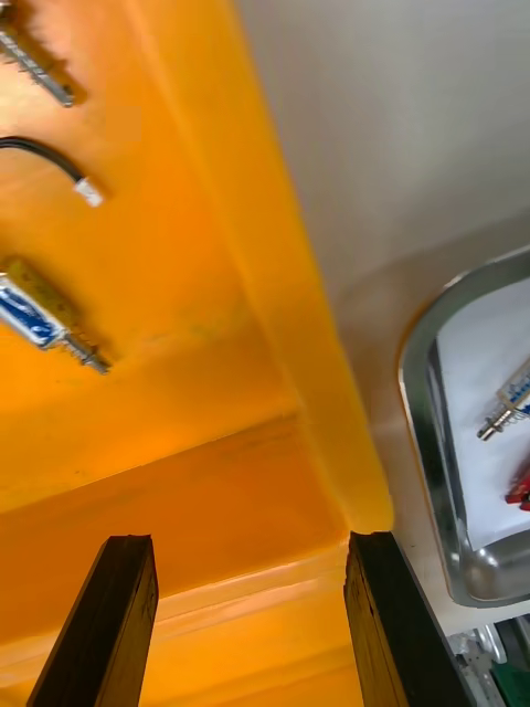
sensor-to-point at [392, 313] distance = 18.3 cm.
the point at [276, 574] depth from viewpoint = 15.6 cm.
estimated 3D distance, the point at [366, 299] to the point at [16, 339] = 14.0 cm.
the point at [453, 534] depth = 22.7 cm.
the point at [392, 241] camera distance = 16.5 cm.
